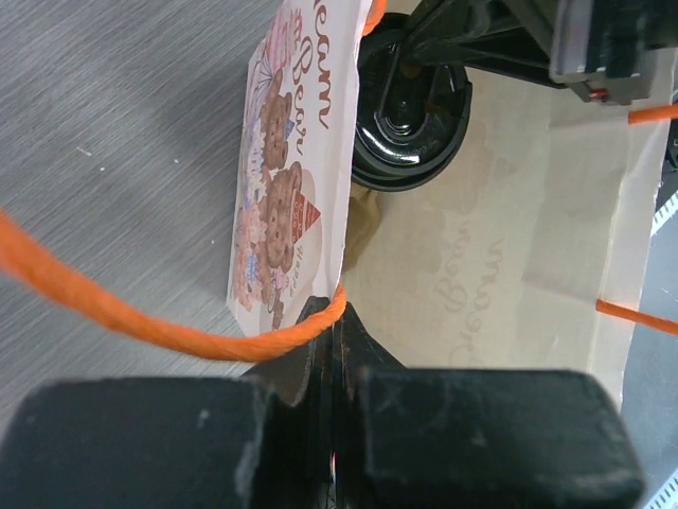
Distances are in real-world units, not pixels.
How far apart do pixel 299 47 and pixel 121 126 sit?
0.688ft

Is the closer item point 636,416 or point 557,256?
point 557,256

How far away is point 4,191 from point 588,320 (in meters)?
0.39

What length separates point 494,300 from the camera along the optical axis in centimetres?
23.5

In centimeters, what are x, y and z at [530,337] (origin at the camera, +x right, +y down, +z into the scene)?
(9.5, 4.0, 20.7)

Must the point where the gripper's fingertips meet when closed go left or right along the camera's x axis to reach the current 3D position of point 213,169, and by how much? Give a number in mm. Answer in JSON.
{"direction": "left", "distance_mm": 104}

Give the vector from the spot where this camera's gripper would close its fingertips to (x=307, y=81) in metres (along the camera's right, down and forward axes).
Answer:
(-0.010, -0.091, 0.023)

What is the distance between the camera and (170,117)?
337 millimetres

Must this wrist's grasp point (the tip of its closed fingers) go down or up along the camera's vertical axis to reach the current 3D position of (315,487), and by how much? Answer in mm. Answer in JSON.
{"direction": "down", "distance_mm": 24}

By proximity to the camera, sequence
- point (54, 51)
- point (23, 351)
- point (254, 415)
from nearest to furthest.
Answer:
point (254, 415) → point (54, 51) → point (23, 351)

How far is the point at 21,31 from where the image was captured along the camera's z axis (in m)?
0.30

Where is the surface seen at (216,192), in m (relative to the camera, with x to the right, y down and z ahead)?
(-0.106, -0.055, 0.357)

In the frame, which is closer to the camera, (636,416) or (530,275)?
(530,275)

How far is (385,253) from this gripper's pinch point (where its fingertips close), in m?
0.19

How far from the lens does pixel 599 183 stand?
0.19 m

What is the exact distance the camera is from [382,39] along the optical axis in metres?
0.20

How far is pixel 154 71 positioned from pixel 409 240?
0.24 meters

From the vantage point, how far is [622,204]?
0.594ft

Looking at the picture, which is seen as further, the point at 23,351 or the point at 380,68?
the point at 23,351

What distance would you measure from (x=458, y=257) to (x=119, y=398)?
0.25 m

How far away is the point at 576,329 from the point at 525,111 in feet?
0.41

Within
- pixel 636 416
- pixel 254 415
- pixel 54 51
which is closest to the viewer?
pixel 254 415

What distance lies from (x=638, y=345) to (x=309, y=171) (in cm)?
57.7

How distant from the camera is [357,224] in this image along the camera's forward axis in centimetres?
35.2

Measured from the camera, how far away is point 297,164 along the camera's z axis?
180 mm

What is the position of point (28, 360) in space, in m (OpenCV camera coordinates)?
(-0.250, 0.083, 0.330)

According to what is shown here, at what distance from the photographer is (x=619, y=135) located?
0.18m
